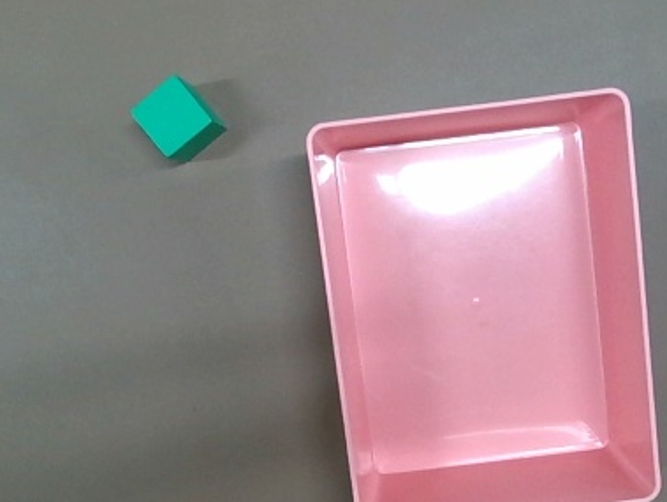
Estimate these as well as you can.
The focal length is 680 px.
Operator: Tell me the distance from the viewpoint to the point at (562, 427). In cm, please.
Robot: 60.1
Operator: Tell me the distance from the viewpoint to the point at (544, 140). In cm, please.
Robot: 58.8
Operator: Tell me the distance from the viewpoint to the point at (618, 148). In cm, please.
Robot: 51.7
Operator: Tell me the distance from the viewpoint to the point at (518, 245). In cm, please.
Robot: 59.6
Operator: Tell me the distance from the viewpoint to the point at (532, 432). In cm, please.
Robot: 60.4
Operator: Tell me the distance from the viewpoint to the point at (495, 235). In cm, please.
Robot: 59.8
